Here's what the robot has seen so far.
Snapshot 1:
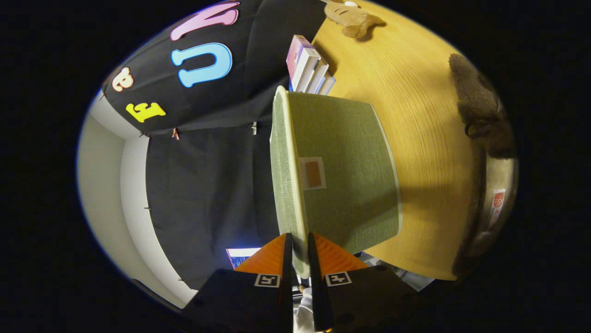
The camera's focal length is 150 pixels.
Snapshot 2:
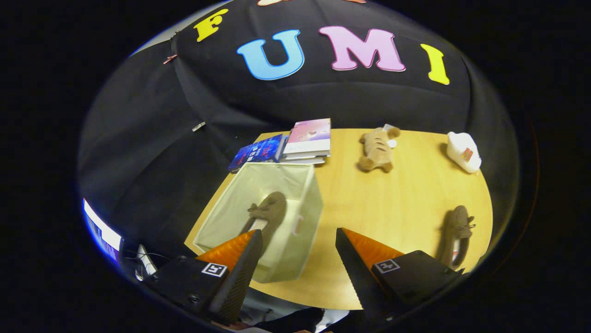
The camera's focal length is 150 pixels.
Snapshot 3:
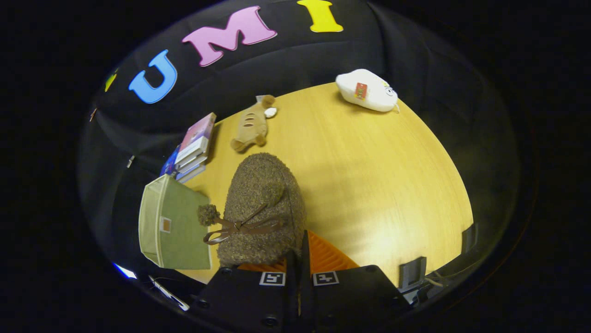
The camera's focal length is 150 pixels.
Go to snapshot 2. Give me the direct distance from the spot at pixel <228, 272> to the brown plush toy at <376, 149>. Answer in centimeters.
51.2 cm
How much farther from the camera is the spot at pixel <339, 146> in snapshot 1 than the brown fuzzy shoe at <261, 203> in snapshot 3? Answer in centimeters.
5.7 cm
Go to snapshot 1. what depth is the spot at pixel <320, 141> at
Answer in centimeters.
17.3 cm
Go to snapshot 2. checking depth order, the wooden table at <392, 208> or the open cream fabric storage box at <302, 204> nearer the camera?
The open cream fabric storage box
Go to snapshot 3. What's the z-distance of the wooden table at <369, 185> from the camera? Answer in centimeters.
28.9 cm
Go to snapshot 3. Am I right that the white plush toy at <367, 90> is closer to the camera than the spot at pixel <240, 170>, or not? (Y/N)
N
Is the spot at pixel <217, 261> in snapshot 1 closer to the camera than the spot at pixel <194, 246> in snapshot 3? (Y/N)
N
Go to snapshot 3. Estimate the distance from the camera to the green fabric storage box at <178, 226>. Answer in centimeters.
25.1 cm
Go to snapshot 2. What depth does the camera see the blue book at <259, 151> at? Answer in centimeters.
62.6 cm
